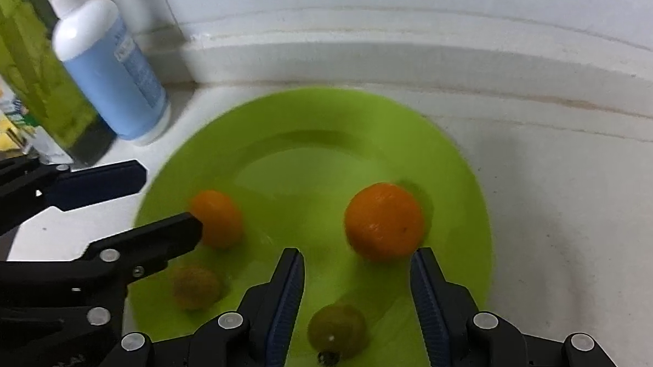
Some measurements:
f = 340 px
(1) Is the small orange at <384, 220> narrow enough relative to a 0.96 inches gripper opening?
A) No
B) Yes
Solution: A)
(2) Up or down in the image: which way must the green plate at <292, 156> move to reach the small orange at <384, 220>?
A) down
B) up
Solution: A)
